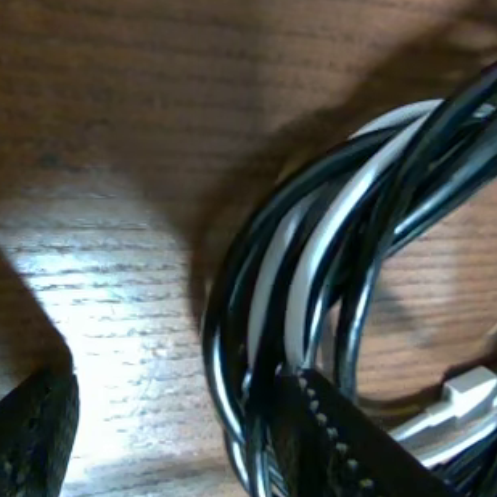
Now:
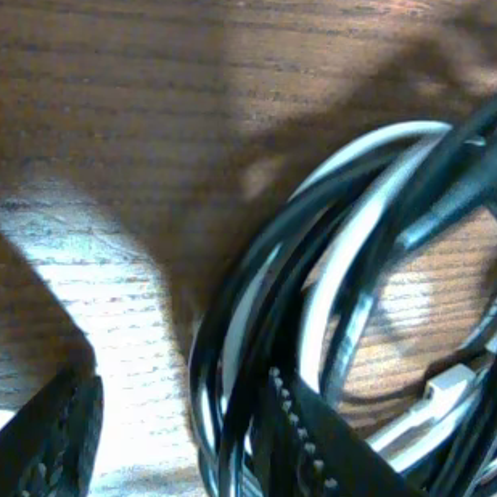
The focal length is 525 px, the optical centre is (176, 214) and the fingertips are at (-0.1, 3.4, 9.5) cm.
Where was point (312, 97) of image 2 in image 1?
[366, 69]
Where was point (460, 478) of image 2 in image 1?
out of view
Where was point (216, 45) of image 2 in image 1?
[273, 14]
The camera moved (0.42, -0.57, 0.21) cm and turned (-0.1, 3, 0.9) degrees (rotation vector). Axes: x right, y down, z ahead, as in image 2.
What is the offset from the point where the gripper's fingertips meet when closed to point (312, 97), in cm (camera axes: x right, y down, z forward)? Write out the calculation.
Match in image 1: (366, 69)
Lens distortion: small
Corrected for the turn = (366, 69) rotated by (0.1, -3, -0.9) degrees = (333, 68)
Disparity in y = 68 - 97 = -29 px
Pixels from centre = 68 - 214 = -146 px
Depth = (focal length * move down - pixels from centre * move ahead) / disparity = (525 * (-0.57) - (-146) * 0.21) / (-29) = (-299.25 - (-30.66)) / (-29) = -268.59 / (-29) = 9.3 cm
Right of the camera = (x - centre x) * depth / focal length = (312 - 176) * 9.3 / 525 = 2.4 cm
Down from the camera = (y - centre y) * depth / focal length = (97 - 214) * 9.3 / 525 = -2.1 cm
Offset = (right, down, depth) - fingertips = (2.4, -2.1, 9.3) - (-0.1, 3.4, 9.5) = (2.5, -5.5, -0.2) cm
Is that point where the fingertips would close? no
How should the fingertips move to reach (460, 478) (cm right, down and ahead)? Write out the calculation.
Match in image 1: out of view, so can't triangulate
Depth: about 13.6 cm
Right of the camera: about 7.5 cm
Down from the camera: about 6.9 cm
Offset = (right, down, depth) - fingertips = (7.5, 6.9, 13.6) - (-0.1, 3.4, 9.5) = (7.6, 3.5, 4.1) cm
Is that point where the fingertips would close? no
